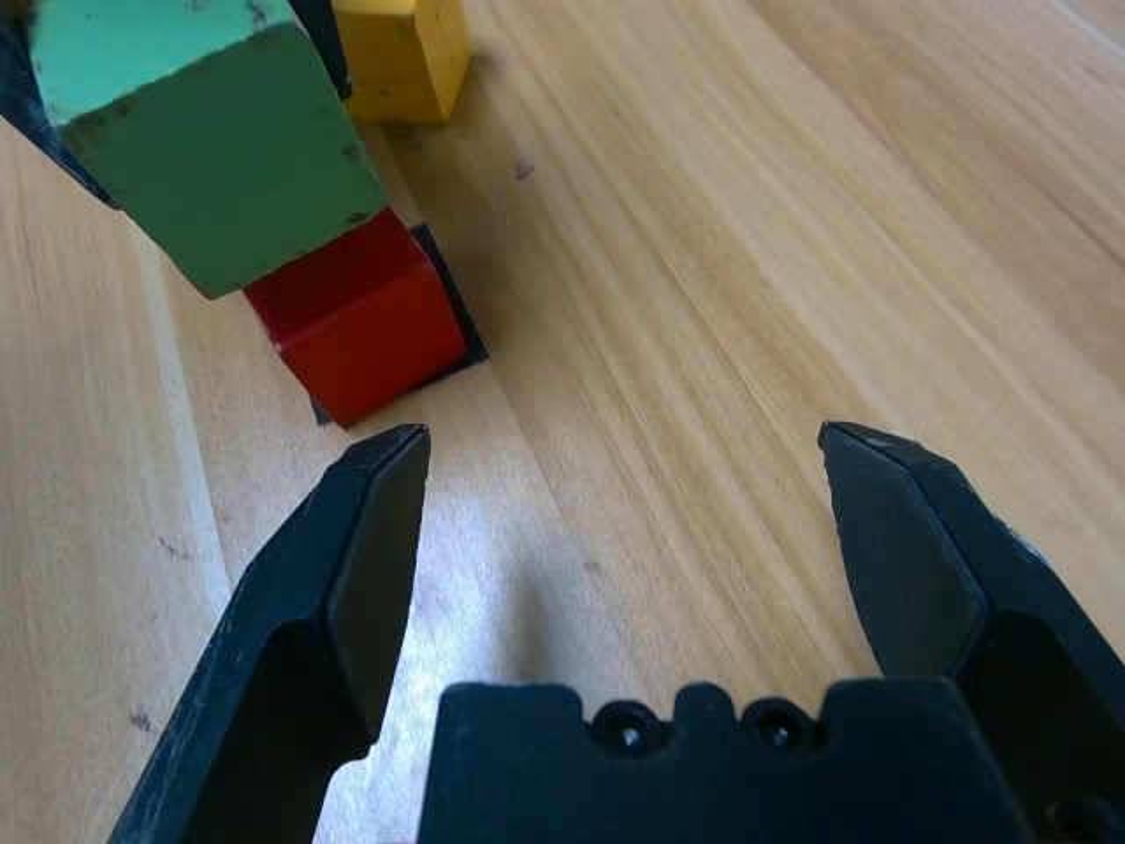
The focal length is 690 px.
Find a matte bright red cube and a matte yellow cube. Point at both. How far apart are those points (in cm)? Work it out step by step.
Matte bright red cube: at (364, 317), depth ≈ 16.0 cm
Matte yellow cube: at (399, 55), depth ≈ 21.6 cm
Difference across the image ≈ 9.2 cm
Depth difference = 21.6 − 16.0 = 5.6 cm
Straight-line distance = √(difference across the image² + depth difference²) = √(9.2² + 5.6²) = 10.8 cm
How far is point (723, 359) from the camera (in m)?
0.185
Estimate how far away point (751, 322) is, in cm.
19.0
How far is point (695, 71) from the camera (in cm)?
24.1
